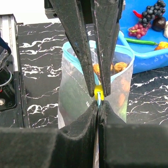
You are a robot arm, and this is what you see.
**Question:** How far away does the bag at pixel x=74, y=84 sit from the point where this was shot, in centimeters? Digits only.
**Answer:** 19.6

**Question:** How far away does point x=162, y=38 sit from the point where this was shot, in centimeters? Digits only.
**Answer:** 62.8

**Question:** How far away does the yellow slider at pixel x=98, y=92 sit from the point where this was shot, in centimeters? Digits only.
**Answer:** 13.0

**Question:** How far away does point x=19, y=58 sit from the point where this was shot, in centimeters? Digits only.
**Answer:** 54.7

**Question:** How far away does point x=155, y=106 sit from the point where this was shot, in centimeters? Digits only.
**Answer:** 44.5

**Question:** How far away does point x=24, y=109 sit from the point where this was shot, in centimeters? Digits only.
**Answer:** 43.2

